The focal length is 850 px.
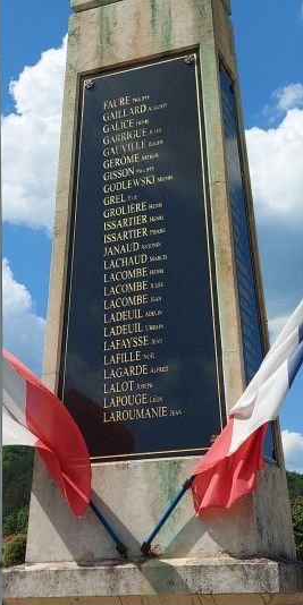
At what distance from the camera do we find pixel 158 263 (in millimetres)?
5386

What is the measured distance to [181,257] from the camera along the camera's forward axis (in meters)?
5.33

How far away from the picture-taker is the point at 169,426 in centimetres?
497

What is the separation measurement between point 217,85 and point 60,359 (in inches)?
81.3

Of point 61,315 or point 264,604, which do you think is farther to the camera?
point 61,315

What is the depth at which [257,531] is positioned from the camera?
4.49 metres

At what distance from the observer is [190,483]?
15.1 feet

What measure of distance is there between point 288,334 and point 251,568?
128cm

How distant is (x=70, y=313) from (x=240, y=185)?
1.48 meters

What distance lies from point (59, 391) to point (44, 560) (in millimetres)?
1043

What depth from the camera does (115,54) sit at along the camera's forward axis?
19.9ft

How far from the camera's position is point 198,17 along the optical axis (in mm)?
5825

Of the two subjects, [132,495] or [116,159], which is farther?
[116,159]

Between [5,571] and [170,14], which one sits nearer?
[5,571]

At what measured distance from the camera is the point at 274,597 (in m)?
4.23

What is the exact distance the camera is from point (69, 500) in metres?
4.79

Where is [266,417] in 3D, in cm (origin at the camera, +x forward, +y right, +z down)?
(439, 60, 60)

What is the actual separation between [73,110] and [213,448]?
8.99 feet

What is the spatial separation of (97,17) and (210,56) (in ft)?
3.37

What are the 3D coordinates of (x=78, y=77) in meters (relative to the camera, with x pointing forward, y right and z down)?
(6.15, -0.52, -1.61)

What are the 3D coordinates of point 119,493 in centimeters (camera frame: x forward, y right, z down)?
(487, -18, 110)
